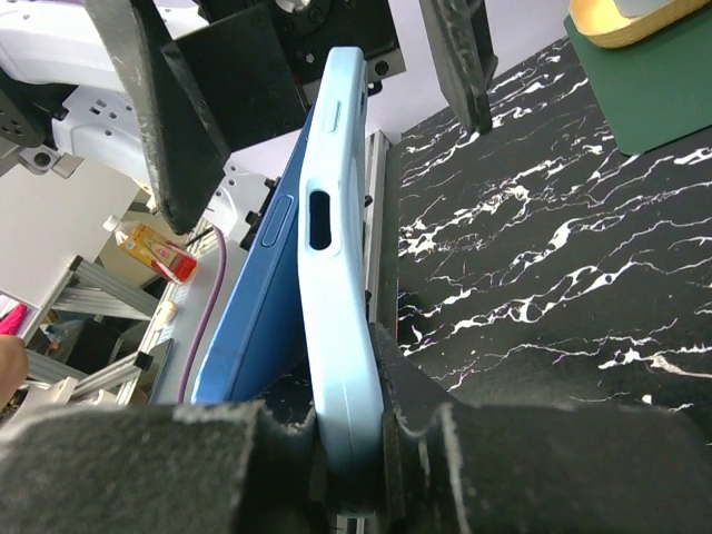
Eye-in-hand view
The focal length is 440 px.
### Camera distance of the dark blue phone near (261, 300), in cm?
Approx. 9.0 cm.

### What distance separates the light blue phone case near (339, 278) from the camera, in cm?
Approx. 8.9 cm.

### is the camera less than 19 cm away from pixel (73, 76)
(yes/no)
No.

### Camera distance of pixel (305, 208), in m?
Approx. 0.101 m.

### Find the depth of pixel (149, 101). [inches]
Approx. 5.4 in.

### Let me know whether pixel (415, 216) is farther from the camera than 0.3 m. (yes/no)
Yes.

